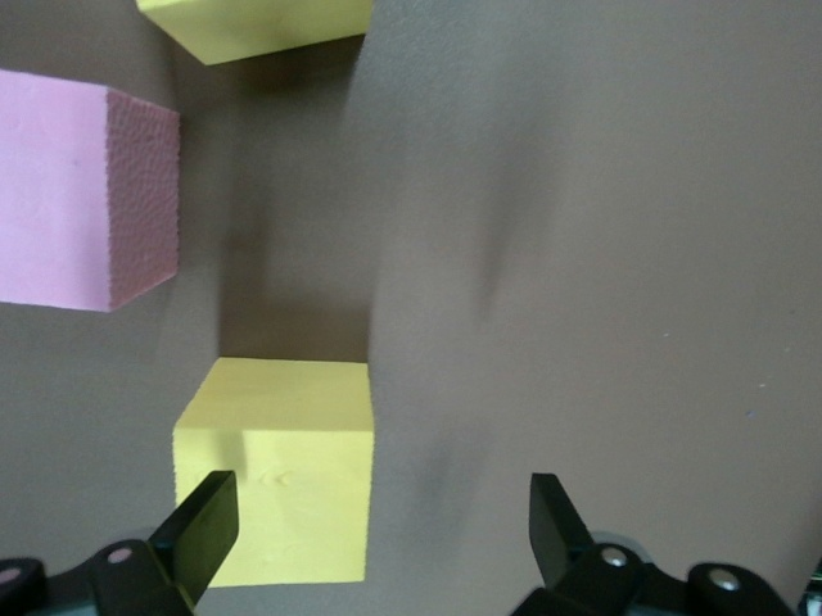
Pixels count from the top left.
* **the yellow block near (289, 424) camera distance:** 159mm
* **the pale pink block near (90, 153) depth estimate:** 129mm
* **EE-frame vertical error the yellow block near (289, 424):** 27mm up
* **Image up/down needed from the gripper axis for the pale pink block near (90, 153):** up
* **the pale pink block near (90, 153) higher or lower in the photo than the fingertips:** higher
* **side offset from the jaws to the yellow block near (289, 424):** 30mm to the left
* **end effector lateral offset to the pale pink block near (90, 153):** 74mm to the left
